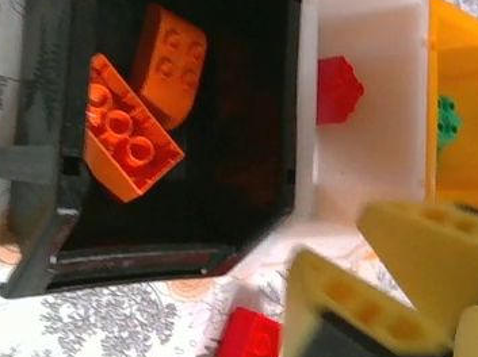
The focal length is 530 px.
### Should the white bin near [367, 18] be moved right in order to line up with the stationary gripper?
no

### I need the green brick near [448, 123] at the white bin near [367, 18]. Do I move it left or right in the picture?
left

### Which way does the white bin near [367, 18] have to go in the picture to reach the green brick near [448, 123]? Up or down?
down

### gripper goes 20 in forward, fingertips past the green brick near [448, 123]?
yes

